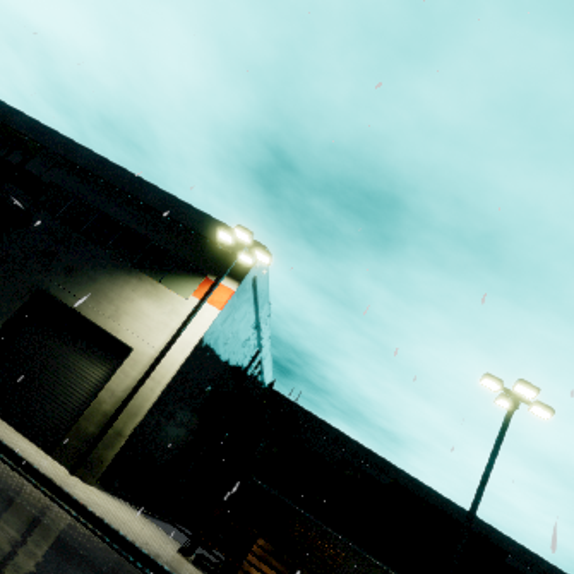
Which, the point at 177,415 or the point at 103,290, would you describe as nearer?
the point at 103,290

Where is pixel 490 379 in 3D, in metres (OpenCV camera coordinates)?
(7.01, 3.06, 19.35)

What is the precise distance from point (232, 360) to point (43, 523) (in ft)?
61.6

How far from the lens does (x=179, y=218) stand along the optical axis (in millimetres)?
24151

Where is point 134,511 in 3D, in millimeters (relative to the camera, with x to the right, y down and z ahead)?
(-5807, 8383, 22358)

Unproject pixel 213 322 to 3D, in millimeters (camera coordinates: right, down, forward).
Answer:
(-2939, 1316, 22377)

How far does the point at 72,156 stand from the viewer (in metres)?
25.5

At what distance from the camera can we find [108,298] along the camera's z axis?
2277 centimetres

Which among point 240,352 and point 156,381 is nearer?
point 156,381

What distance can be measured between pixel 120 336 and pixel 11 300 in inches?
194

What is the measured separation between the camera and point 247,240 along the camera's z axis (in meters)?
21.1

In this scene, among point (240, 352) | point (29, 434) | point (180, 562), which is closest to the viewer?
point (180, 562)

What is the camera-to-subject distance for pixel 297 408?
4295cm

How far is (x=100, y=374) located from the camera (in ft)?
71.5

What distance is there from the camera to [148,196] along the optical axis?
2463 cm

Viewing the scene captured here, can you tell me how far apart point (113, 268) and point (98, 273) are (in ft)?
2.13

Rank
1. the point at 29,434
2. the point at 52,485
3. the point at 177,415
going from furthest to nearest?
1. the point at 177,415
2. the point at 29,434
3. the point at 52,485

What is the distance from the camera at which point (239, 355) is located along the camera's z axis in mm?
29892

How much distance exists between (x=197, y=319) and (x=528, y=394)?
1228cm

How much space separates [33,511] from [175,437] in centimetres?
1640

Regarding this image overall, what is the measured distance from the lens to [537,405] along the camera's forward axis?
1902 centimetres

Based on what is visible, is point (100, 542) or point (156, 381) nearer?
point (100, 542)

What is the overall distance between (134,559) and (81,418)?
8.79 metres
